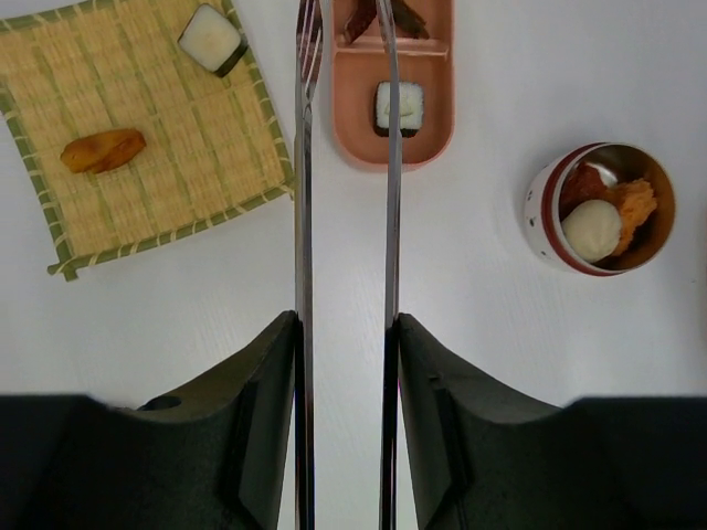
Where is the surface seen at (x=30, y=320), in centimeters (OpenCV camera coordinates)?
(-28.3, 4.5, 37.0)

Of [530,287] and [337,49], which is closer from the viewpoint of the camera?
[337,49]

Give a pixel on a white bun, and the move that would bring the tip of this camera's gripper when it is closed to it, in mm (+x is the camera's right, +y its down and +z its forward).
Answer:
(593, 231), offset (198, -50, 202)

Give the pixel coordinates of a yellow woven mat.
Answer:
(165, 183)

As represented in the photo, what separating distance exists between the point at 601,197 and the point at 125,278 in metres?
0.426

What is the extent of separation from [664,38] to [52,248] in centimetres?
59.9

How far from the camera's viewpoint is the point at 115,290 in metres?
0.376

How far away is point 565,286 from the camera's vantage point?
1.351 feet

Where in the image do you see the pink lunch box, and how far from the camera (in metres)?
(428, 122), 0.390 metres

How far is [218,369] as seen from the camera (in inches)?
3.74

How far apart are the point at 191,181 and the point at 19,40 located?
0.591 ft

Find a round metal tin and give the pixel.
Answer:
(539, 222)

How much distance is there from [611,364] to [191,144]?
0.446m

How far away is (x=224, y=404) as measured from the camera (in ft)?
0.227

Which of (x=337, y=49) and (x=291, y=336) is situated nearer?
(x=291, y=336)

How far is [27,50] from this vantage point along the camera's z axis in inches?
14.06

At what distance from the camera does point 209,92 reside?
1.225 ft

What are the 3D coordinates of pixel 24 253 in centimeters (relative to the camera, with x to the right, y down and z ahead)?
(-28.5, -1.4, 36.8)

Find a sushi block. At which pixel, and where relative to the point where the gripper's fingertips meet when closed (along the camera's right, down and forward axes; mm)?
(410, 97), offset (49, -166, 217)

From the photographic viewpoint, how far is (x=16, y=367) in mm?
371

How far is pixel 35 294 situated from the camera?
37.0 cm

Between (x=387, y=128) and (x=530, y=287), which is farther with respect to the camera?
(x=530, y=287)
